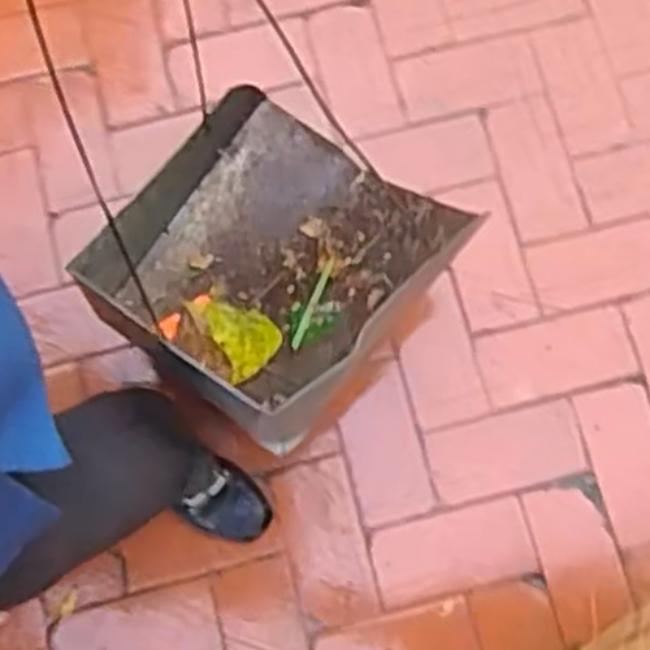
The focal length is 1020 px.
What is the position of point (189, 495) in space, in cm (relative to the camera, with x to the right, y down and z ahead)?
(-15.2, 19.1, 115.1)

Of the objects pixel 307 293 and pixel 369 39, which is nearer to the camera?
pixel 307 293

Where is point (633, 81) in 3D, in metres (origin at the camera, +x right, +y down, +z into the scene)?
(0.406, -0.320, 1.327)

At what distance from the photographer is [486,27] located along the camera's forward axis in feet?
4.399

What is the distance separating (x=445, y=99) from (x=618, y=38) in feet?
0.802

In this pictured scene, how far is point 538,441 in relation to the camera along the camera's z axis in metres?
1.237

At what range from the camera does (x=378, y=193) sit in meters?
1.132

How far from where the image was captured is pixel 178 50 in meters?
1.320

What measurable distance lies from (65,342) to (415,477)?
0.458m

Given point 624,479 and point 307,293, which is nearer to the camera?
point 307,293

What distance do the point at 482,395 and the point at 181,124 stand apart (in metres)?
0.521

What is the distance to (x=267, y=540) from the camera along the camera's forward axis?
122.6 cm

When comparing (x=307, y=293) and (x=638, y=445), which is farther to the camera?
(x=638, y=445)

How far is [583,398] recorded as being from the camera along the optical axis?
124.1 cm

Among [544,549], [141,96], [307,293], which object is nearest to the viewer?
[307,293]

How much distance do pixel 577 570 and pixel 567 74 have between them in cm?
62.5

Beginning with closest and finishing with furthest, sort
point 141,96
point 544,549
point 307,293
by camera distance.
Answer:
1. point 307,293
2. point 544,549
3. point 141,96

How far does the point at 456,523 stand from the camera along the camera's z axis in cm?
122.5

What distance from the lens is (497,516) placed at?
1221 mm

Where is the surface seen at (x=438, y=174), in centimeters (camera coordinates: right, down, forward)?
(14.6, -19.3, 130.3)

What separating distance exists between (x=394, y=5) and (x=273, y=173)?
0.355 meters

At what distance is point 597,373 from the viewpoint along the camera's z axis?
4.094 ft

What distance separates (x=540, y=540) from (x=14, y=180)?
0.790 meters
